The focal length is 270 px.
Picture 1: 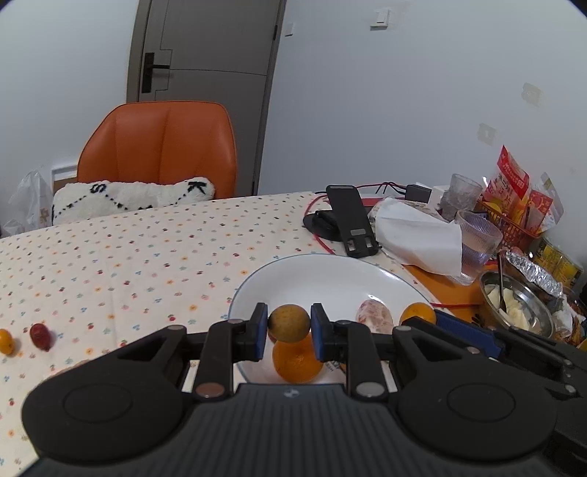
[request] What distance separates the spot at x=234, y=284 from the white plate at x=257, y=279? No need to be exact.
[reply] 5 cm
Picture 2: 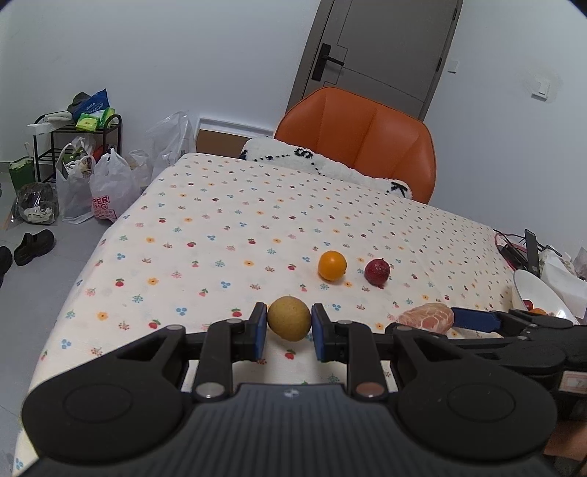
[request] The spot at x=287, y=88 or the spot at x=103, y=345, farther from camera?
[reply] The spot at x=287, y=88
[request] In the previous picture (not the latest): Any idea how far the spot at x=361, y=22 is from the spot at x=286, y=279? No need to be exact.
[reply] 118 cm
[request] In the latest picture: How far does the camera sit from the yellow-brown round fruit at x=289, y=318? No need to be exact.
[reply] 15 cm
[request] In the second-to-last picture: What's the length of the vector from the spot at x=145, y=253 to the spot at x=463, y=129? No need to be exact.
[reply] 87 cm
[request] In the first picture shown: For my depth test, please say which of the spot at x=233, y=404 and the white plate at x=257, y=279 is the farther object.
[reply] The white plate at x=257, y=279
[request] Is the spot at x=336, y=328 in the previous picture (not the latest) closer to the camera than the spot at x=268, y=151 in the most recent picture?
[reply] Yes
